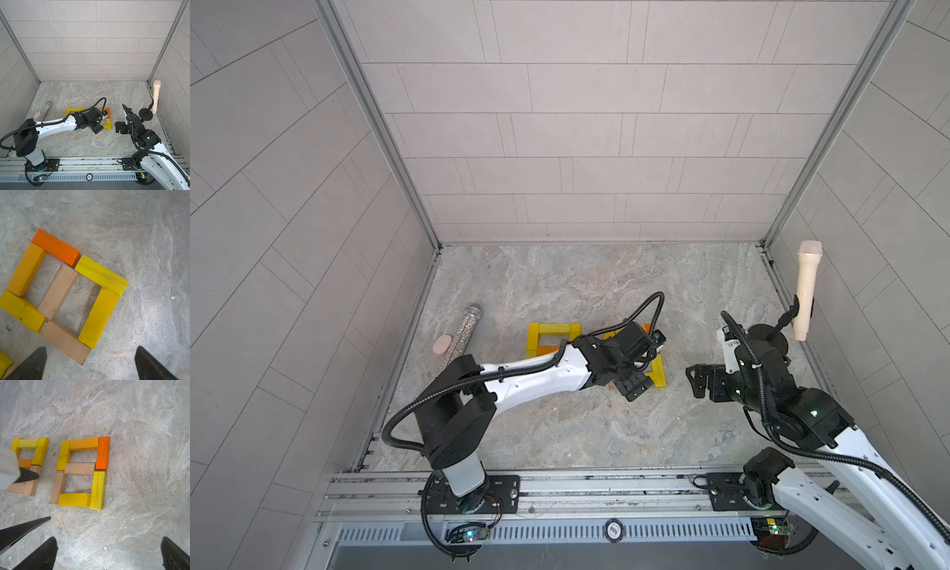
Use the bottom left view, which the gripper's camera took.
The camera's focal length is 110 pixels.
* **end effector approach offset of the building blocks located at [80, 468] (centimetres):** 20.9
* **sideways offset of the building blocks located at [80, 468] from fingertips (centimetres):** left 7.6
